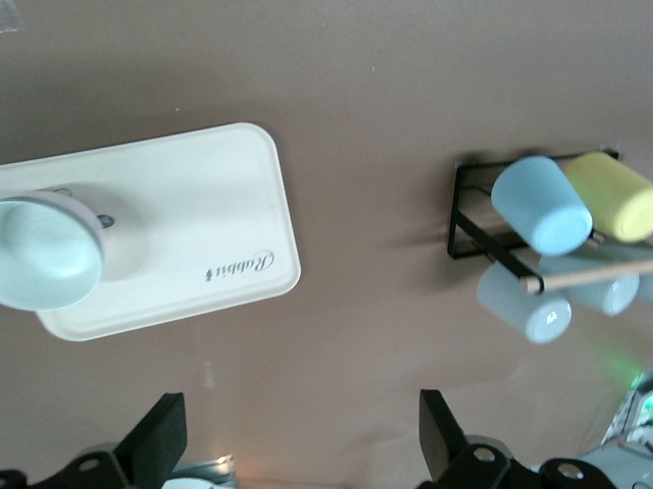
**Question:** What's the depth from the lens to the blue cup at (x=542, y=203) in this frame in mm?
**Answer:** 369 millimetres

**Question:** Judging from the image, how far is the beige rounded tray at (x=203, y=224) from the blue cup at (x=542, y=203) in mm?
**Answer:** 355 millimetres

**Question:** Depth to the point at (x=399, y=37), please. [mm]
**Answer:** 404 millimetres

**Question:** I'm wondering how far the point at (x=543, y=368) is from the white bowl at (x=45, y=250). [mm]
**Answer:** 799 millimetres

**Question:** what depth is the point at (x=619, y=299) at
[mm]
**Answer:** 429 millimetres

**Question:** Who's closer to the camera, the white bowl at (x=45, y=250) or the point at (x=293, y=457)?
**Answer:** the white bowl at (x=45, y=250)

